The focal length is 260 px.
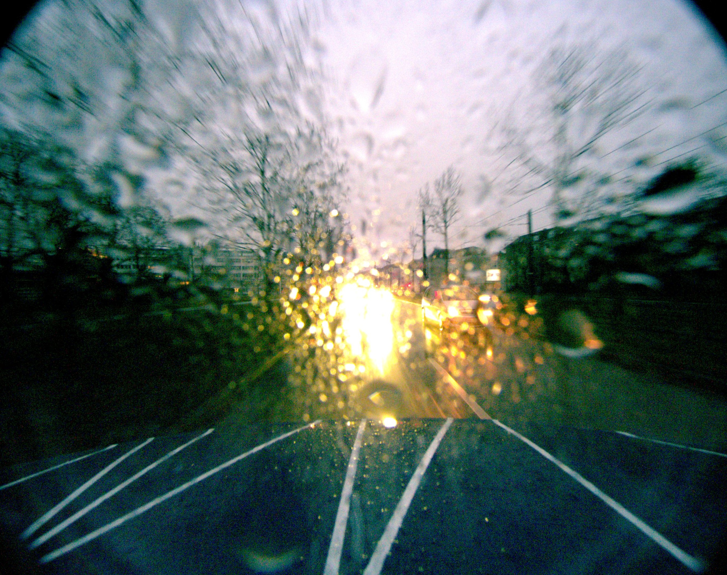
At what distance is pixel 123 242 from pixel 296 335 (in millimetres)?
28755

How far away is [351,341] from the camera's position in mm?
7935

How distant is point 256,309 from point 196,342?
1185cm

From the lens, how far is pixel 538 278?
133ft

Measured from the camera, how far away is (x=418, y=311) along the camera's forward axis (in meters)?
12.4

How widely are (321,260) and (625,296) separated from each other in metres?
34.4

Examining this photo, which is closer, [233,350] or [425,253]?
[233,350]

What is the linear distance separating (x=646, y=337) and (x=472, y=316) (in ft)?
14.6

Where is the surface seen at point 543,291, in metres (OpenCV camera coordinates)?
(28.85, 0.24, 41.16)

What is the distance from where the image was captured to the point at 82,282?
4394cm

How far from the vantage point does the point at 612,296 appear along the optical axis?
85.3 feet

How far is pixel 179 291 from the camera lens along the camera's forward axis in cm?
3396

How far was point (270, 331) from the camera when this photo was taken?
29.9ft

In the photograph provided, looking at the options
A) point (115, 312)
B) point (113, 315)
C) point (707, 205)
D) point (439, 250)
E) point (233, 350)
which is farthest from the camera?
point (439, 250)

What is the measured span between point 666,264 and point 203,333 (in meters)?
38.3

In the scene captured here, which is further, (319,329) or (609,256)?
(609,256)

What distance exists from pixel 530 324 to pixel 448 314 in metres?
3.11

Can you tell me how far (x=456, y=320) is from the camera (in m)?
9.03

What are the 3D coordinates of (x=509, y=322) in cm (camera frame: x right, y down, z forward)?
(542, 121, 954)

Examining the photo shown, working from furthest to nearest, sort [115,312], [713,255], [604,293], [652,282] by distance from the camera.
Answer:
1. [604,293]
2. [652,282]
3. [713,255]
4. [115,312]

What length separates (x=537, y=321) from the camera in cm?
1066

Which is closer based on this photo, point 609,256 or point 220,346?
point 220,346

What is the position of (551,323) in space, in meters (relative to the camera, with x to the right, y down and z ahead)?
(7.50, 1.31, 10.24)
